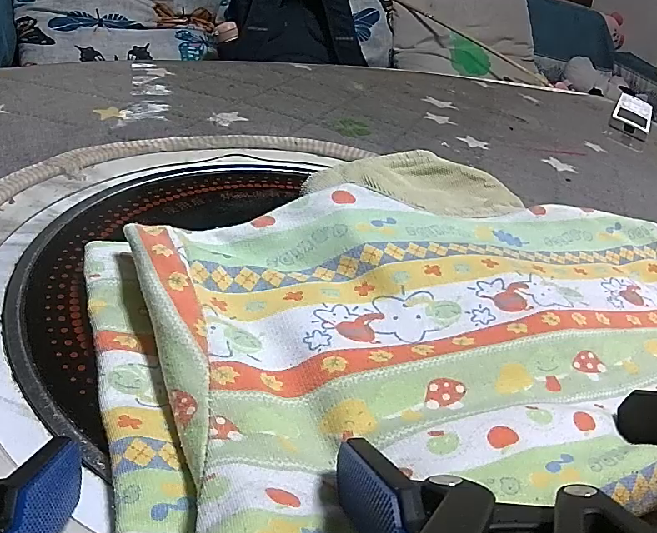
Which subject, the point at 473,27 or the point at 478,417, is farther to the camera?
the point at 473,27

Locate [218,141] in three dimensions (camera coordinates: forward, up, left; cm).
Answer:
(35.4, 7.3, 6.2)

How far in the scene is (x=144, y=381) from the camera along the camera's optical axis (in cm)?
17.7

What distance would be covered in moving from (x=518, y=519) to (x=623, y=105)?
0.684 metres

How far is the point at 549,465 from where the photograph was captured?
0.522 feet

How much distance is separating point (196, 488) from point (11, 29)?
1596mm

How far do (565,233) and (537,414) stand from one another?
0.142m

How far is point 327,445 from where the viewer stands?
0.168 meters

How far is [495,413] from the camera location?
6.96 inches

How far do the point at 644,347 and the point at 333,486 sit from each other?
0.495 feet

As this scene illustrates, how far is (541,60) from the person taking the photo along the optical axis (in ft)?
6.842

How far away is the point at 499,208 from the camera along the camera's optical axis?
29.9 centimetres

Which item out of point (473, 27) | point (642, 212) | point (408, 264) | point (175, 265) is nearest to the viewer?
point (175, 265)

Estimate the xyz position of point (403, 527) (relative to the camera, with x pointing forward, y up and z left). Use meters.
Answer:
(0.103, -0.046, -0.015)

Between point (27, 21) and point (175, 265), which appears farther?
point (27, 21)

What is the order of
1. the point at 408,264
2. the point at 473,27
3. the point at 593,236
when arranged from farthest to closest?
the point at 473,27 > the point at 593,236 > the point at 408,264

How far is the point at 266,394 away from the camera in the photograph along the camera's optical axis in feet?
0.587

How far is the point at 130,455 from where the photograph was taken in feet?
0.501

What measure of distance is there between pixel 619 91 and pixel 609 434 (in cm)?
225.5

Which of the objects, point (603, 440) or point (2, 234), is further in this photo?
point (2, 234)

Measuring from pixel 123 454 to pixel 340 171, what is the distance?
18.7 centimetres

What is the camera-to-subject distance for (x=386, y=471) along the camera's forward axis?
0.395 ft

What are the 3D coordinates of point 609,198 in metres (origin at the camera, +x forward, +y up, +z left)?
(0.407, 0.049, -0.201)
